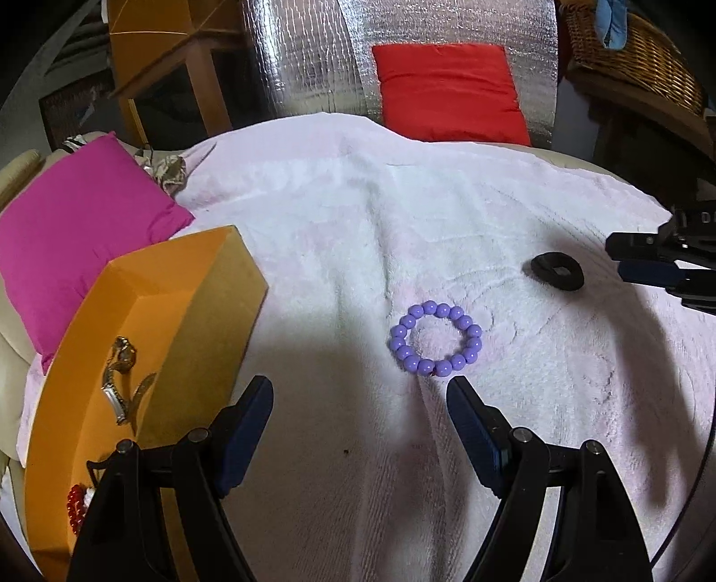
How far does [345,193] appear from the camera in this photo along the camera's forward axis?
1.061ft

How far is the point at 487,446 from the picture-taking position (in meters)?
0.07

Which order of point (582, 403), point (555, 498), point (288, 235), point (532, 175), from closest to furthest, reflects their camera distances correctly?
point (555, 498)
point (582, 403)
point (288, 235)
point (532, 175)

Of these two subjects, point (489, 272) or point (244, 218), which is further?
point (244, 218)

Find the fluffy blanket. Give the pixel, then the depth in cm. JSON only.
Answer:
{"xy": [358, 224], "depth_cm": 26.4}

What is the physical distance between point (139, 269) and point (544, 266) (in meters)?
0.37

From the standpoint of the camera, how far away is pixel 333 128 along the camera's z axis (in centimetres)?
42.7

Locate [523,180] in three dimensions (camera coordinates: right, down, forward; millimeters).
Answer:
(226, -173, 296)

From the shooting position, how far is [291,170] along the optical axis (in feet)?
1.34

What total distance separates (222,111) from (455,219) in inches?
31.09

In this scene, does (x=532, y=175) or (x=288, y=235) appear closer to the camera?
(x=288, y=235)

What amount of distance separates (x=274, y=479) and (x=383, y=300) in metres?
0.14

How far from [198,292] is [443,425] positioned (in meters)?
0.15

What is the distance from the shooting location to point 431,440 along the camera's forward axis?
0.13 m

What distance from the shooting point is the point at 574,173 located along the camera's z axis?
0.32 m

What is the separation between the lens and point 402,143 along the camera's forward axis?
41.1 centimetres

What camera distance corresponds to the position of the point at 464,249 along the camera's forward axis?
21.4 centimetres

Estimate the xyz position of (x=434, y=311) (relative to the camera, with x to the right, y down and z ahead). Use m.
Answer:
(0.050, 0.002, 0.176)
